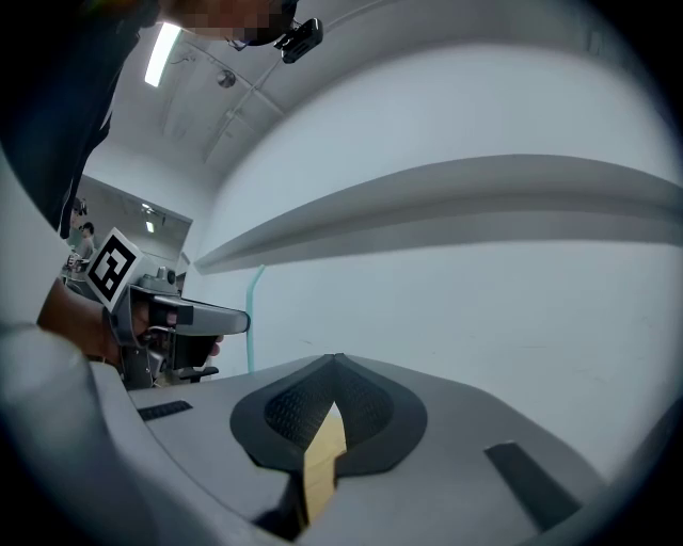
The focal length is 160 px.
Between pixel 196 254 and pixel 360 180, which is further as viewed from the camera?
pixel 196 254

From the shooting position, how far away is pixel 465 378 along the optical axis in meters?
0.295

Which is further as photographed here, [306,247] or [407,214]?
[306,247]

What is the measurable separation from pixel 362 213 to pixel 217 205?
1903 millimetres

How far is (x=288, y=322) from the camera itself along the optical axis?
2.179ft

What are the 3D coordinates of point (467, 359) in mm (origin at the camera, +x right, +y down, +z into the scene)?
(310, 217, 306)

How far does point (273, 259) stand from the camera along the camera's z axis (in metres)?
0.838

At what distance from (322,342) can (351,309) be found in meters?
0.167

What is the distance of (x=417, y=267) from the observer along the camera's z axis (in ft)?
1.440

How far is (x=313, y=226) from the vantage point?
69.8cm

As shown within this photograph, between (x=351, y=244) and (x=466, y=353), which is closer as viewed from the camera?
(x=466, y=353)

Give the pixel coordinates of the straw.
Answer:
[250,293]

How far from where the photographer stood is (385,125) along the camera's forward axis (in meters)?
0.443

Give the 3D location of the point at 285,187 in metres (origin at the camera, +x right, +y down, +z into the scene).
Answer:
(-0.256, -0.386, 0.667)

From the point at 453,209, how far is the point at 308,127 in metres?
0.923

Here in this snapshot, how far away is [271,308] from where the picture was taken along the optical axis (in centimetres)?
75.1

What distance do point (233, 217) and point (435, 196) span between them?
1216 millimetres

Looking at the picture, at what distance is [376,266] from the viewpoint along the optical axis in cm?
51.3
